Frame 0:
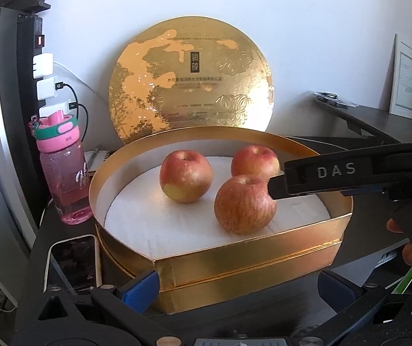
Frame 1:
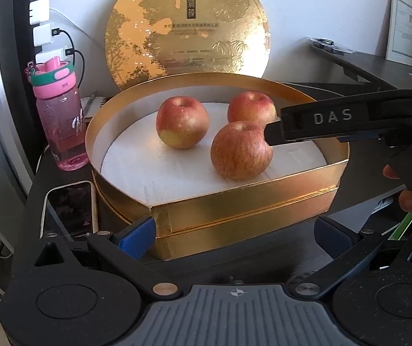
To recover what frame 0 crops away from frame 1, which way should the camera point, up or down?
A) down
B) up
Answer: A
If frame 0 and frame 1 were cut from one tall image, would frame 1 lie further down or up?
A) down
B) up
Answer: A
